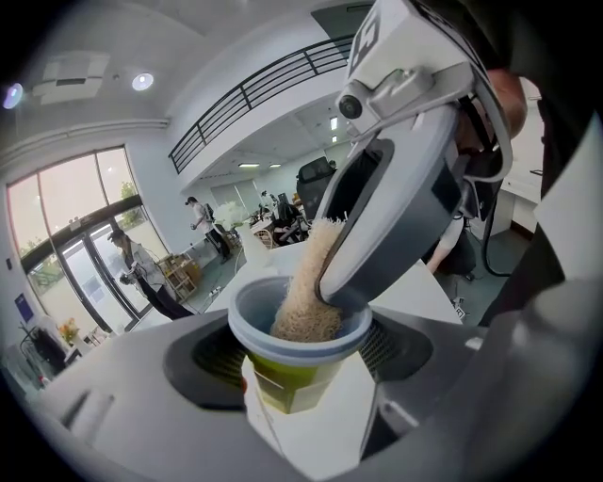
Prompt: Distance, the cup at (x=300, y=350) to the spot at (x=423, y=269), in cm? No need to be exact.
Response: 38

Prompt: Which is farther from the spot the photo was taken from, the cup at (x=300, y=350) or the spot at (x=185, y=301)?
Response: spot at (x=185, y=301)

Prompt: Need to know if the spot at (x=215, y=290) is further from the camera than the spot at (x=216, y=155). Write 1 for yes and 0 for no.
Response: 0

